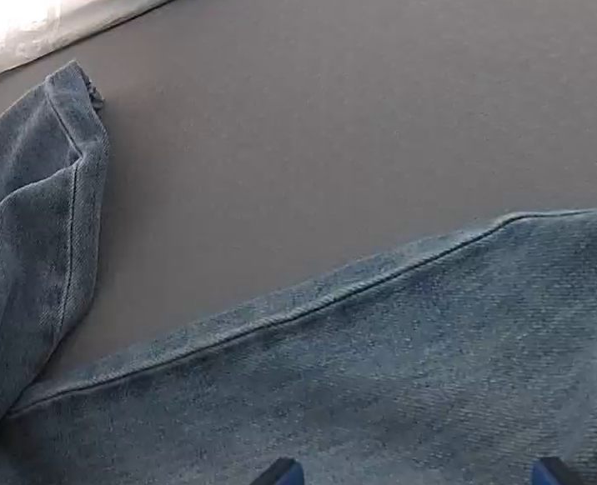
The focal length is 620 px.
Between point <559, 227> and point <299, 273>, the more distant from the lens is point <299, 273>.
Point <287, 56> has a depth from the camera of 35 cm.
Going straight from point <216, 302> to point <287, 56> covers 16 cm.
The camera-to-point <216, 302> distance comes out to 27 cm.
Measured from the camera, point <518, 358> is 19 cm away.
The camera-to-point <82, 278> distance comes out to 29 cm.
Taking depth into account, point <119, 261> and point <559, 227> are 21 cm apart.
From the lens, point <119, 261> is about 31 cm away.
